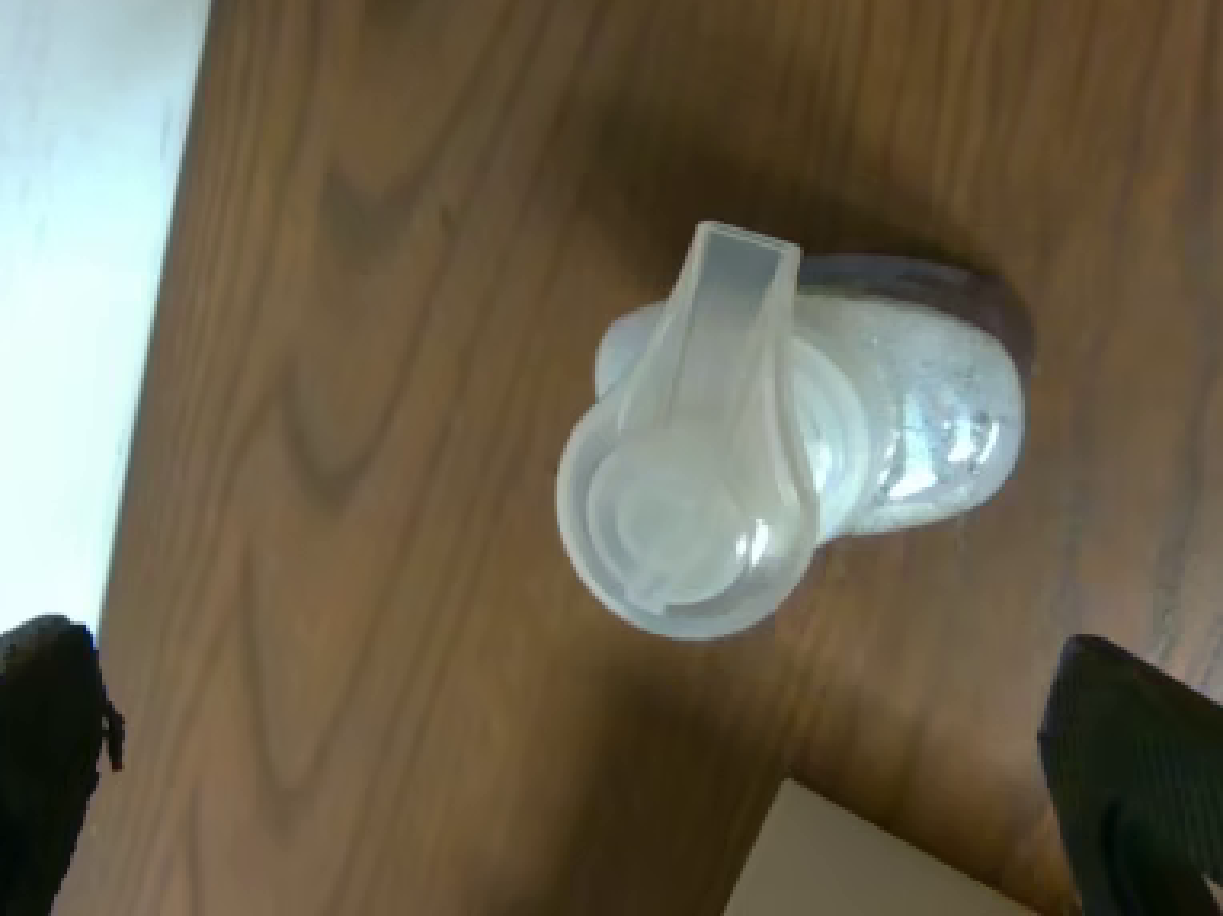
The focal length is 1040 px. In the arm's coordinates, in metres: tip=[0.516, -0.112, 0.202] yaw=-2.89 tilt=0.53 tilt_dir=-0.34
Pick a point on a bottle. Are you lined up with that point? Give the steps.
Bottle: pixel (872, 437)
Where the gripper would land: (707, 563)
Gap right in the image ≈ 0.012 m
Gap up in the image ≈ 0.008 m
Image right, in the arm's axes = (cos(yaw), sin(yaw)) = (cos(-2.89), sin(-2.89)) = (-0.969, -0.249)
Image up, in the arm's axes = (-sin(yaw), cos(yaw)) = (0.249, -0.969)
Move = gap right × image right + gap up × image up = 0.012 × (-0.969, -0.249) + 0.008 × (0.249, -0.969) = (-0.010, -0.011) m
Target = tip + move = (0.516, -0.112) + (-0.010, -0.011) = (0.506, -0.123) m
Distance to move = √((-0.010)² + (-0.011)²) = 0.015 m
Lined up (within 0.02 m)? 0.015 < 0.02, so yes
